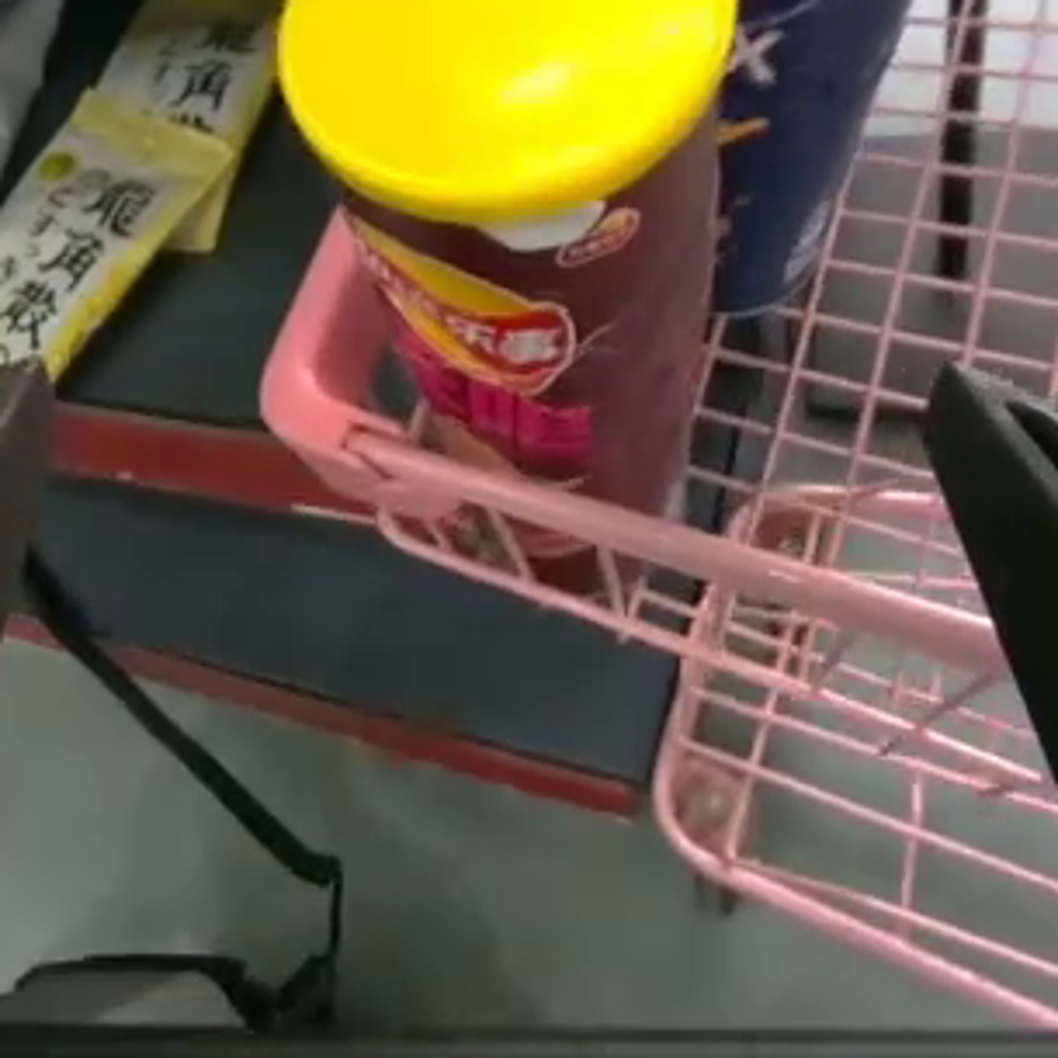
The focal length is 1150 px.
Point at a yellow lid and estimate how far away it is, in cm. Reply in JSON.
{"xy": [508, 22], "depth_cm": 17.2}
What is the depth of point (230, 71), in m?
0.640
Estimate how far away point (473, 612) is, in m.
0.884
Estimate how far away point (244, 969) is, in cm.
92.6
